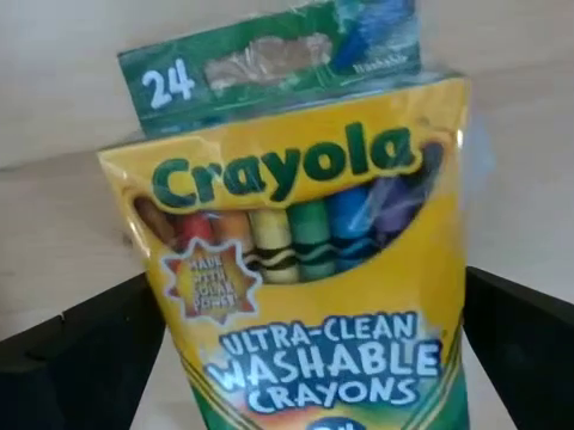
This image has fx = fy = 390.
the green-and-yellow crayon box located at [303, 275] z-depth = 0.08 meters.
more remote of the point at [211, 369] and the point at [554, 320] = The point at [211, 369].
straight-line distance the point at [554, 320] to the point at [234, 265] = 0.06 meters.
